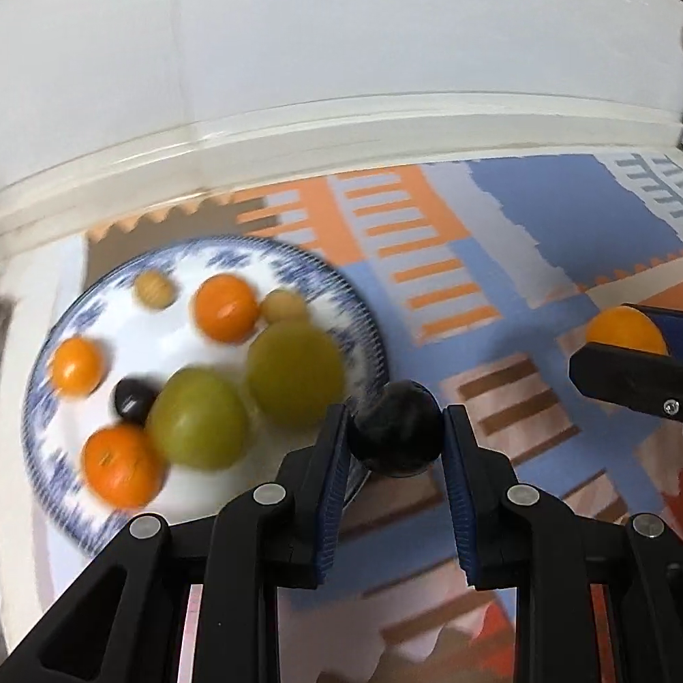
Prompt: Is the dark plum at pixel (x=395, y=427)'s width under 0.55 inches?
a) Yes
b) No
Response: b) No

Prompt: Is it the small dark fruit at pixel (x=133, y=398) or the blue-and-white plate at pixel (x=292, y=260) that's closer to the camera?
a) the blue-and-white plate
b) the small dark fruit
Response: b) the small dark fruit

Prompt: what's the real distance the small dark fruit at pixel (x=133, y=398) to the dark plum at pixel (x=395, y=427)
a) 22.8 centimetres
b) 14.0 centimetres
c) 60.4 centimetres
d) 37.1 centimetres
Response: b) 14.0 centimetres

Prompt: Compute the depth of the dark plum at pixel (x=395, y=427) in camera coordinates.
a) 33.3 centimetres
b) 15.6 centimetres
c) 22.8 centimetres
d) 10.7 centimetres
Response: d) 10.7 centimetres

